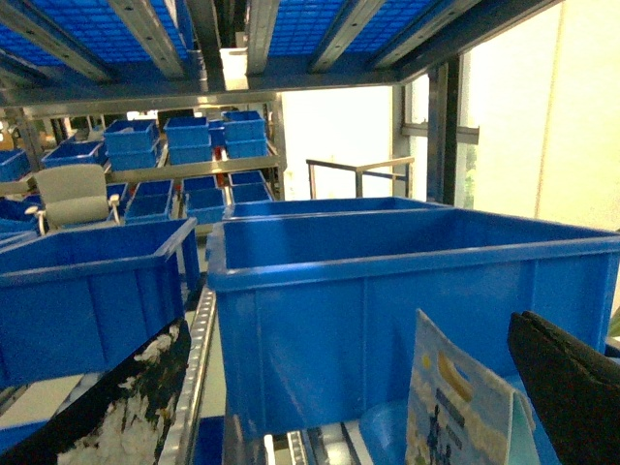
the bag at pixel (454, 406) forward separation from the gripper tips along the tool axis: 91 mm
wrist cam up-down from the gripper's centerline to the bag at pixel (454, 406): down: 156 mm
L/R offset from the gripper to the bag at pixel (454, 406): right: 82 mm
